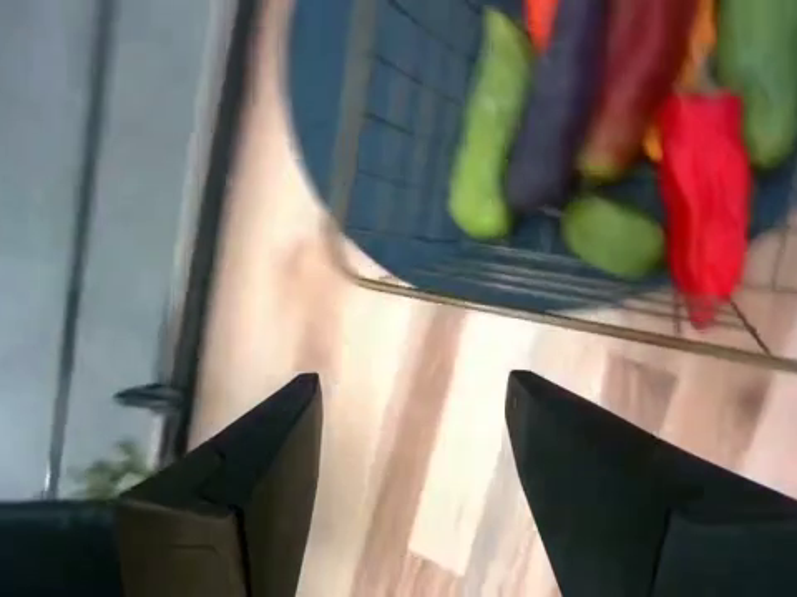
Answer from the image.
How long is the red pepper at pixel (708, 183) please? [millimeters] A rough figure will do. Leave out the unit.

116

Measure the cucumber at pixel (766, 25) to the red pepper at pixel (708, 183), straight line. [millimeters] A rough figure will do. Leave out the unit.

77

